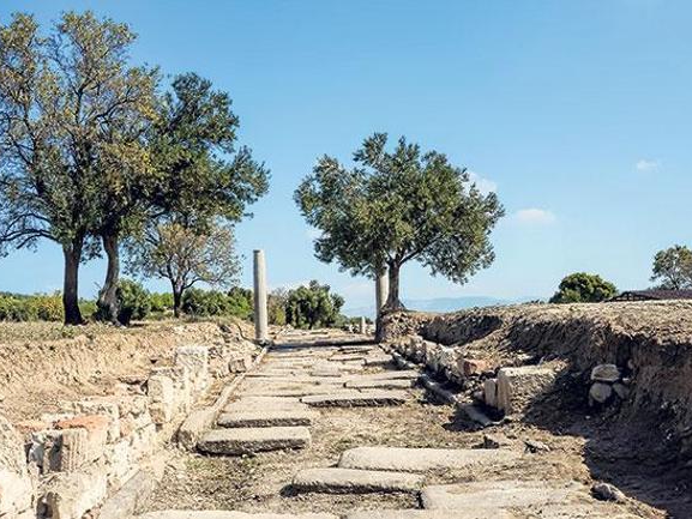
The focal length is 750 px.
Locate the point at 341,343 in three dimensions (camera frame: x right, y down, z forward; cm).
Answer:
(-15, 265, 2380)

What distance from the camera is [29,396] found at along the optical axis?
9064 millimetres

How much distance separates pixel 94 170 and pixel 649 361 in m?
15.7

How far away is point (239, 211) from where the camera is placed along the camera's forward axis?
2260 centimetres

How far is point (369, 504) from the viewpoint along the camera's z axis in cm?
530

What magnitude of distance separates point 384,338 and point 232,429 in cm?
1529

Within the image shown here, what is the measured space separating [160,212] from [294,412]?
47.8ft

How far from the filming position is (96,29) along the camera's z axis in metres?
19.9

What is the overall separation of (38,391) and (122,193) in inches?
449

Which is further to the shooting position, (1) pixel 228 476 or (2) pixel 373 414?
(2) pixel 373 414

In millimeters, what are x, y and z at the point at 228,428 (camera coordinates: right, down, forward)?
(-1296, 1865, 8298)

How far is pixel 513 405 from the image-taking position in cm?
767

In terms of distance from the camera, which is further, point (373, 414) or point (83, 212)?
point (83, 212)

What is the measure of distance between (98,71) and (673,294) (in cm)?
1618

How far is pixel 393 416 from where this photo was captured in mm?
9043

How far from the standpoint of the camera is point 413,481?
5.66 meters

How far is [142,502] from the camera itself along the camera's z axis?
540 centimetres

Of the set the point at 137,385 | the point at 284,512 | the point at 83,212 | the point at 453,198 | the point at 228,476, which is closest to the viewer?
the point at 284,512

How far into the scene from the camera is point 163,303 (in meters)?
40.1

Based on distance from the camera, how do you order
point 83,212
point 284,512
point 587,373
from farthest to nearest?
1. point 83,212
2. point 587,373
3. point 284,512

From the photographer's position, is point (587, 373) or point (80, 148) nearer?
point (587, 373)

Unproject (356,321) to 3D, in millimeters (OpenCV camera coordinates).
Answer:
(620, 3600, 43550)

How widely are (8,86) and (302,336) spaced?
16.5 metres
